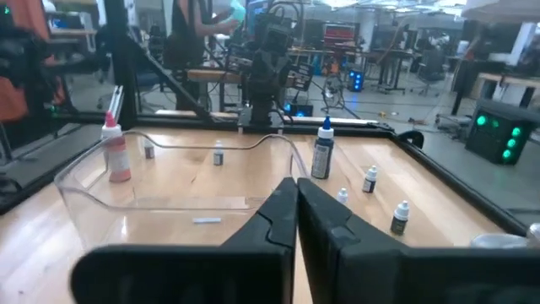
What's the approach-axis offset to the purple bottle located at (321, 153) from the fingertips?
Answer:
roughly 36.9 cm
